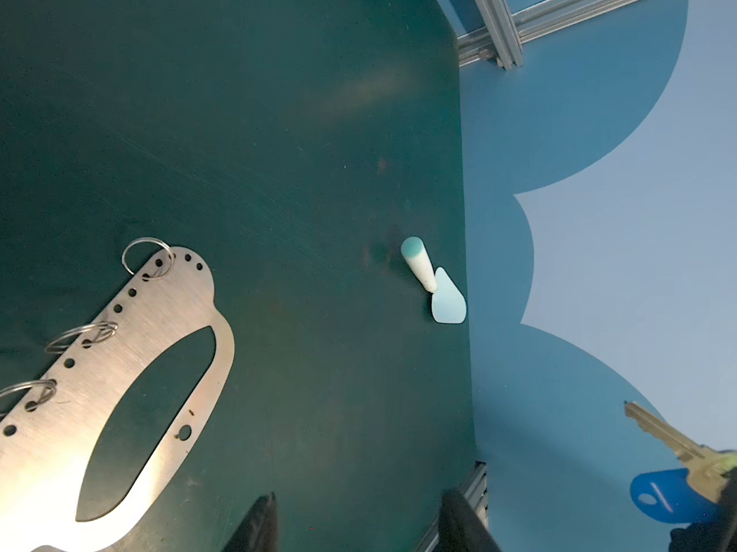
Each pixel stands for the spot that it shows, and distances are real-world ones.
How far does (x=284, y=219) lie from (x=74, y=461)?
0.179 m

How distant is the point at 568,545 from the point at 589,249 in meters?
0.460

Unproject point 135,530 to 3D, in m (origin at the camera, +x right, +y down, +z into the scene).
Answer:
(-0.115, 0.117, 0.178)

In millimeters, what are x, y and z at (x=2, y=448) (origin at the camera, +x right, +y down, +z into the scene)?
(-141, 62, 139)

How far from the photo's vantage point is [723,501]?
150 millimetres

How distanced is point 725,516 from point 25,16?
34.2 cm

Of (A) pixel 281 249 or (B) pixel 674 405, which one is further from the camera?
(B) pixel 674 405

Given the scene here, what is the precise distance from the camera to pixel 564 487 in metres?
0.627

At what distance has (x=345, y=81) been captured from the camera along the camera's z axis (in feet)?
1.184

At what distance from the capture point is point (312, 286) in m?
0.304

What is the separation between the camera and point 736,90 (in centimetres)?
53.4

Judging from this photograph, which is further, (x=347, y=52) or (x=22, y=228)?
(x=347, y=52)

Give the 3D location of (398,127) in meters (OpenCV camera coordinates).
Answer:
(0.035, -0.161, 0.453)

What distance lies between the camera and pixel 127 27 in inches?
7.58

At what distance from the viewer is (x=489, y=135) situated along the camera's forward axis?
2.286 feet

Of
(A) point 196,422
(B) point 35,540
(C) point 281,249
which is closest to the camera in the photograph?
(B) point 35,540

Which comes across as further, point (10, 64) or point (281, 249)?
point (281, 249)

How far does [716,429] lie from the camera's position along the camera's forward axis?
53.4 centimetres

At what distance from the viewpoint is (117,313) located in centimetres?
17.8

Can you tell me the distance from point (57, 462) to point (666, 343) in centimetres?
70.4

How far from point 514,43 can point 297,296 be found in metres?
0.570

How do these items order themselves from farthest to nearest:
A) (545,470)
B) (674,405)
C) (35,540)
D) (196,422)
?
(545,470)
(674,405)
(196,422)
(35,540)

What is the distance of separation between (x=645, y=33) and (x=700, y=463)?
2.129 ft
